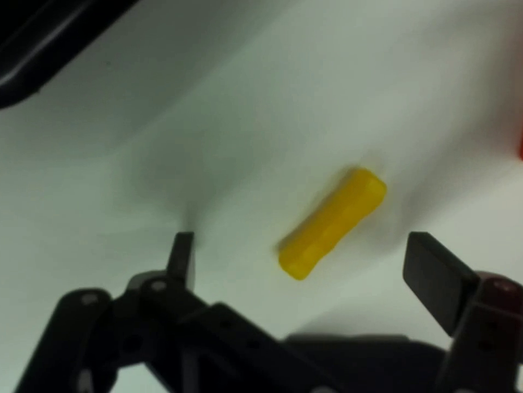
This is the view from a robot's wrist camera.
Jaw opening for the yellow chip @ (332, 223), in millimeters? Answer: Around 15 millimeters
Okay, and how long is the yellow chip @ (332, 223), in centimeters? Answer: Around 5 centimeters
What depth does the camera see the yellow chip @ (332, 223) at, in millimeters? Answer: Around 166 millimeters
